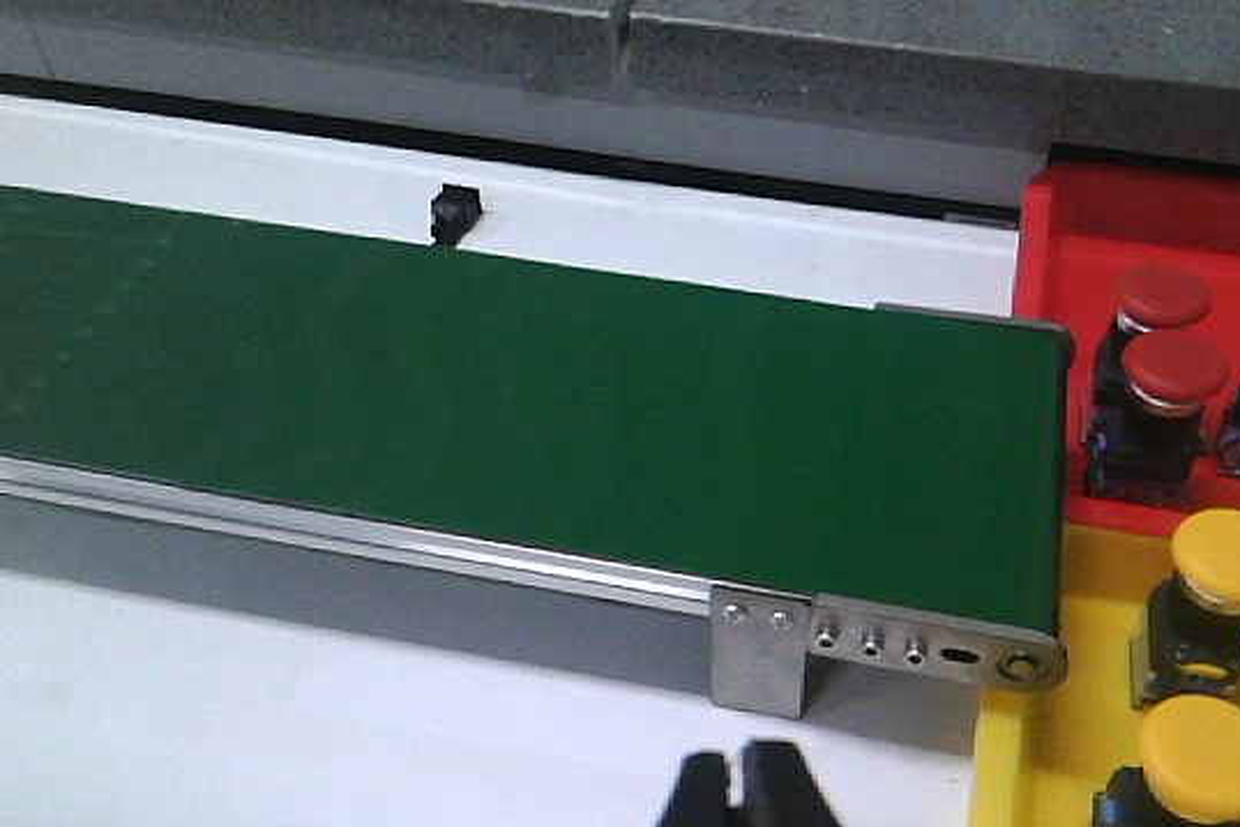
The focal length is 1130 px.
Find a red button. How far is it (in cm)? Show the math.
Pixel: (1160, 293)
Opposite edges: (1118, 294), (1208, 294)
Size in pixels = 1208 - 1118 = 90 px
Actual size ≈ 3.4 cm
Depth = focal length · actual size / size in pixels = 1130 · 3.4 / 90 = 42.7 cm
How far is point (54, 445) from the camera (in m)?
0.40
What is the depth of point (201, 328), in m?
0.45
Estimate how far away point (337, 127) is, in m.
0.67
